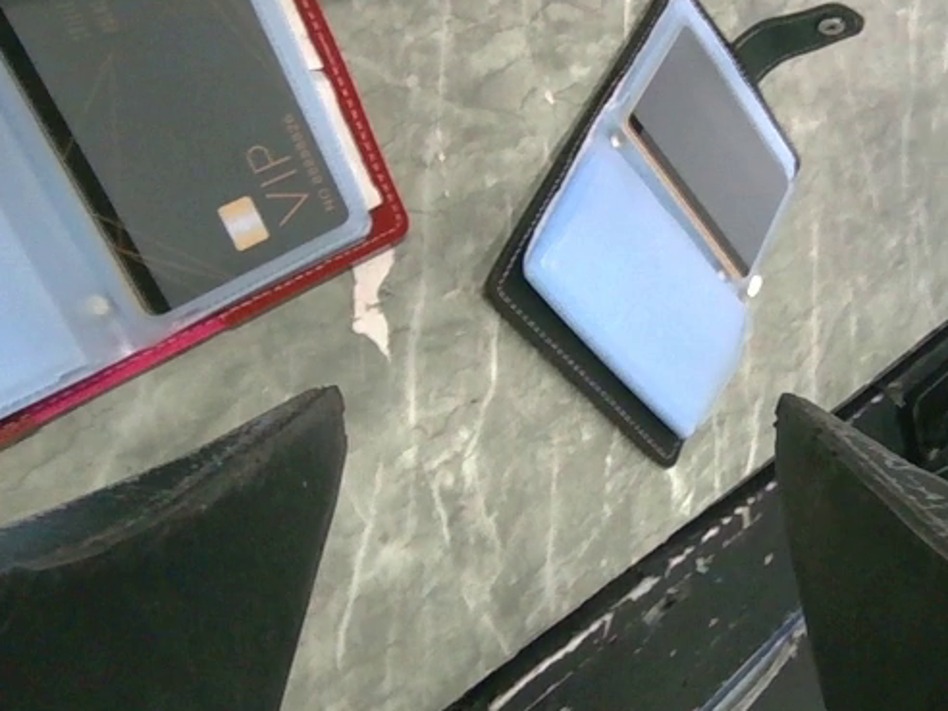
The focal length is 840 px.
Horizontal alignment with the card holder at pixel (625, 272) requires moving which way, left or right?
right
What forward advance puts the fingertips level with the card holder at pixel (625, 272)?
0.110 metres
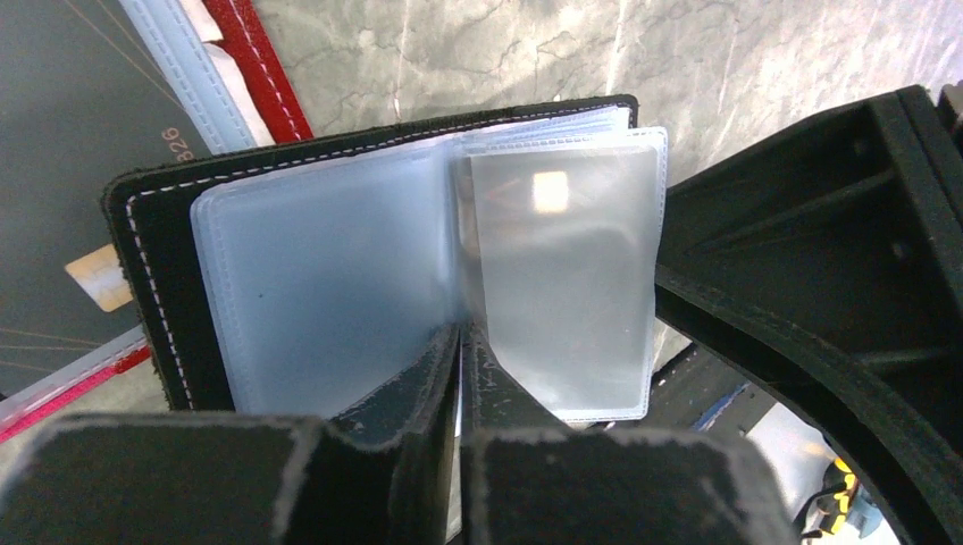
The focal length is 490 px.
Horizontal alignment with the card holder at pixel (151, 195) requires moving which way, left or right?
left
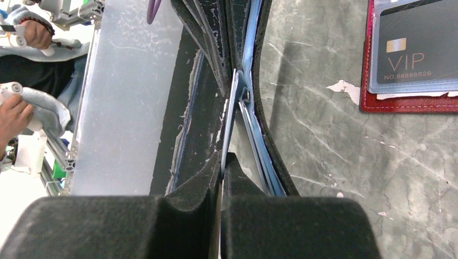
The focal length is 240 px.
Horizontal alignment with the thin credit card at pixel (418, 24) requires moving which way, left or right?
right
